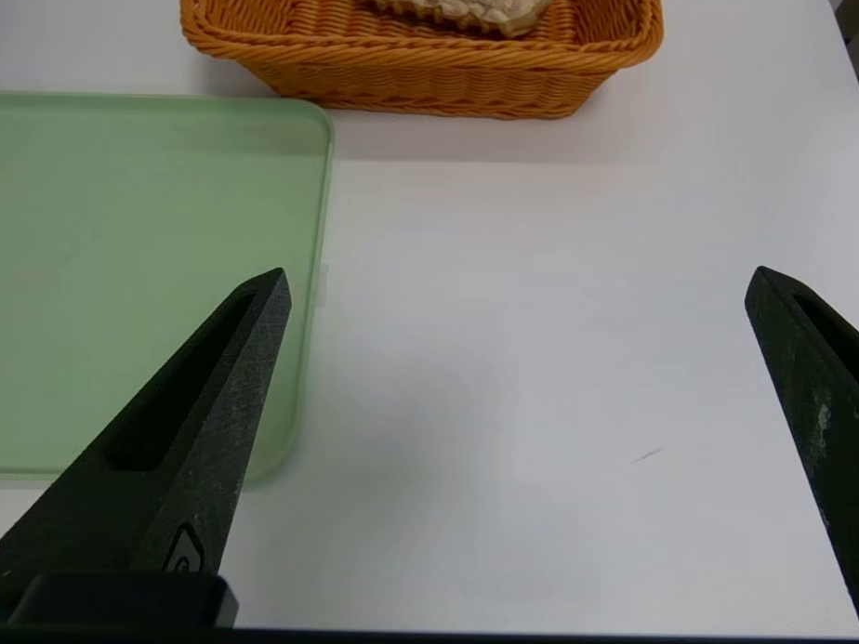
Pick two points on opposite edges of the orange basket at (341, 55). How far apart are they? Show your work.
Actual span ≈ 27.5 cm
Opposite edges: (194, 46), (657, 46)
Span in pixels = 657 - 194 = 463 px
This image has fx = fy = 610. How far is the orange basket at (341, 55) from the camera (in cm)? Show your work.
Depth = focal length × actual span / span in pixels = 610 × 27.5 / 463 = 36.2 cm
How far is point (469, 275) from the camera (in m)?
0.39
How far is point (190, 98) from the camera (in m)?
0.43
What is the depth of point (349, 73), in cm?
39.2
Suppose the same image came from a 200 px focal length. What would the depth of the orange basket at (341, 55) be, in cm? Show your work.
Depth = focal length × actual span / span in pixels = 200 × 27.5 / 463 = 11.9 cm
